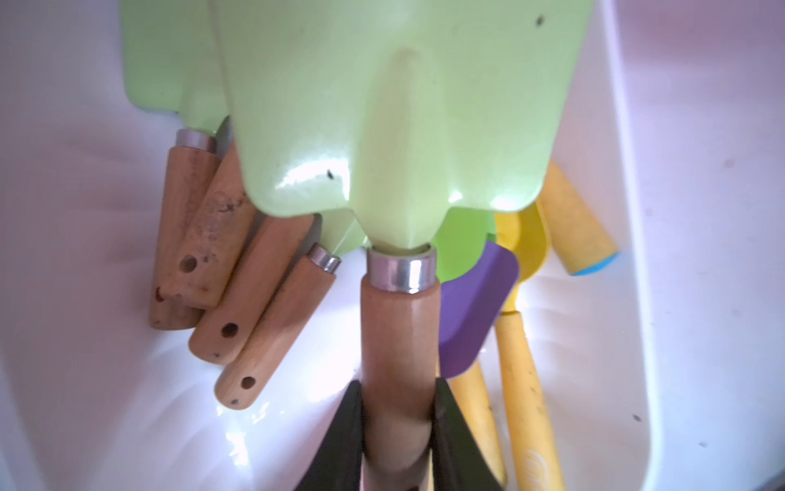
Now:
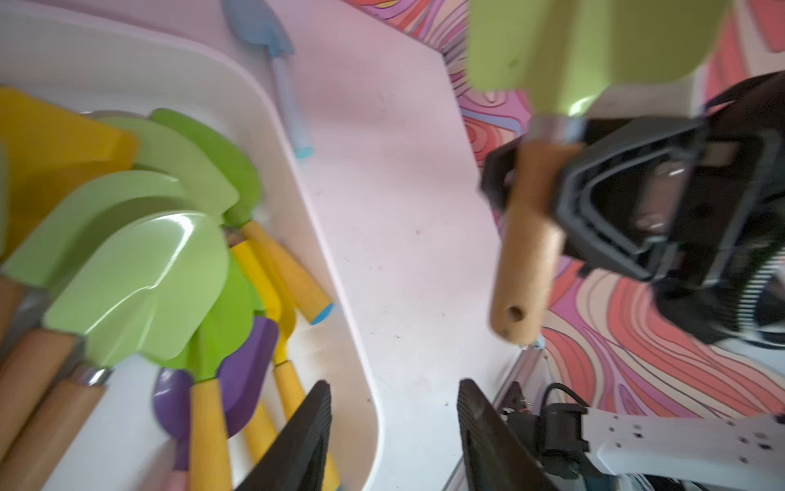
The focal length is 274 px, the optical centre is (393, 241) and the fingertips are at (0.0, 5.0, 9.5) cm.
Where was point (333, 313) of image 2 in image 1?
[612, 267]
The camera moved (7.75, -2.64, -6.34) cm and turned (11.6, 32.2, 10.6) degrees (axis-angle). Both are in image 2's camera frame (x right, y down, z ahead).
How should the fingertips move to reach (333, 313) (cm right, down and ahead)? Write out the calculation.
Match in image 1: (612, 267)
Lens distortion: small
Corrected for the turn = (612, 267) rotated by (-11.6, -32.2, -10.6) degrees = (432, 293)
Parallax in x = 432 - 333 = 99 px
Pixels from centre = 432 - 393 = 39 px
Depth = (focal length · move right - pixels from centre · move ahead) / parallax = (274 · 7.75 - 39 · (-6.34)) / 99 = (2123.5 - (-247.26)) / 99 = 2370.76 / 99 = 23.9 cm
Right of the camera ≈ -5.2 cm
Down from the camera ≈ 5.8 cm
From the fingertips = (right, down, depth) - fingertips = (-5.2, 5.8, 23.9) - (0.0, 5.0, 9.5) = (-5.2, 0.8, 14.4) cm
Would closing now pinch that exact spot? no
